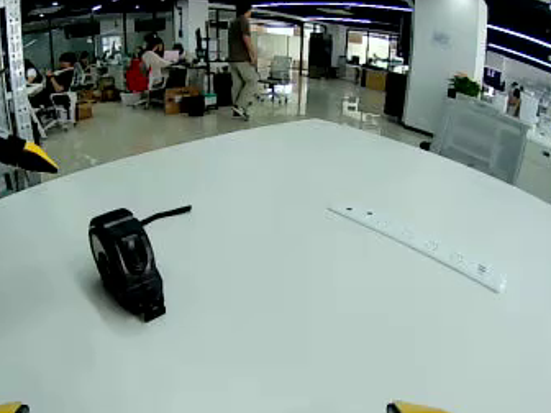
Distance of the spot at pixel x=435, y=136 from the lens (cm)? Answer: ~156.0 cm
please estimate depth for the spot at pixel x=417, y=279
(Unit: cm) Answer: ~39.7 cm
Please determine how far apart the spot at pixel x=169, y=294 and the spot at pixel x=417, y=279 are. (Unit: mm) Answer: ~291 mm
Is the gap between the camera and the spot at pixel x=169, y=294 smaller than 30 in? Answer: Yes
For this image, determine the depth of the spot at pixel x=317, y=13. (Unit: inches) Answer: ~230.9 in
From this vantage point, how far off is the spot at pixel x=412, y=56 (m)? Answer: ~5.022 m
